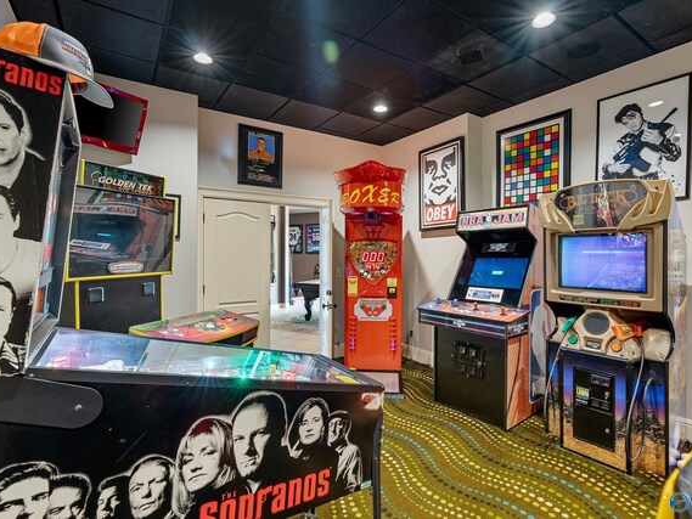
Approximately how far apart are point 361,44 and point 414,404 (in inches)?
120

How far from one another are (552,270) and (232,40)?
2.81 m

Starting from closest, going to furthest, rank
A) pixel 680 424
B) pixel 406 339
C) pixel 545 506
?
pixel 545 506 < pixel 680 424 < pixel 406 339

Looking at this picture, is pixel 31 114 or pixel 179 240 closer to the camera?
pixel 31 114

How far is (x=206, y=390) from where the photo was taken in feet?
3.23

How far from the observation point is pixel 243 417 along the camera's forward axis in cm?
105

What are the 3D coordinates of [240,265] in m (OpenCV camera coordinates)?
(-1.18, 0.07, 4.02)

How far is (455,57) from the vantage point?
2.73 m

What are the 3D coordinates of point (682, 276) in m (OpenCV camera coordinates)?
(2.28, 0.12, 2.36)

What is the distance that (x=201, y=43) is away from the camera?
8.43 feet

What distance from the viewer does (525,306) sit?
9.54 ft

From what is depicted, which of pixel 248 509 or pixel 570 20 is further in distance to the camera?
pixel 570 20

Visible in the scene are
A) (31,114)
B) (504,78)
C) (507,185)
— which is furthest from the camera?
(507,185)

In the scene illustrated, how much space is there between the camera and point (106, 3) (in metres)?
2.15

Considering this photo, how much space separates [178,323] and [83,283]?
0.58m

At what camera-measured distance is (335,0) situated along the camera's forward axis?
2100 mm

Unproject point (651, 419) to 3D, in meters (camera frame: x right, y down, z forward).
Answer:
(1.92, 1.01, 2.19)

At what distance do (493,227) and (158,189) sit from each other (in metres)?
2.70

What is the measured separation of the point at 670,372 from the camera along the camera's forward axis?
2.16 meters

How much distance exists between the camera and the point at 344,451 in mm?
1272

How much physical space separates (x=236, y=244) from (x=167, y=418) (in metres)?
3.19

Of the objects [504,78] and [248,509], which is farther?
[504,78]

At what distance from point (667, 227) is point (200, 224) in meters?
3.80
